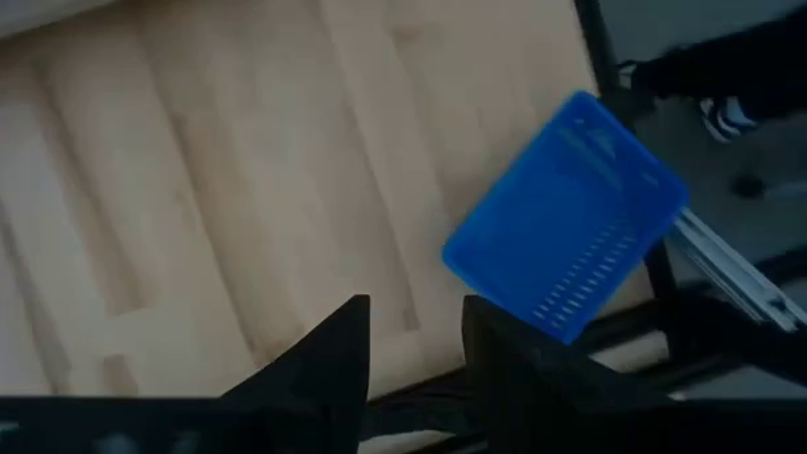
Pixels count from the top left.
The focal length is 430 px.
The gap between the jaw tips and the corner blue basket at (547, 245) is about 27 centimetres.
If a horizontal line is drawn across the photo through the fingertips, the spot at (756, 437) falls below it.
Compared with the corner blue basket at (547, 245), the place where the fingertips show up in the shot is lower.
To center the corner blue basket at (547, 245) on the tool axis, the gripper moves 12 centimetres to the right and 7 centimetres down.
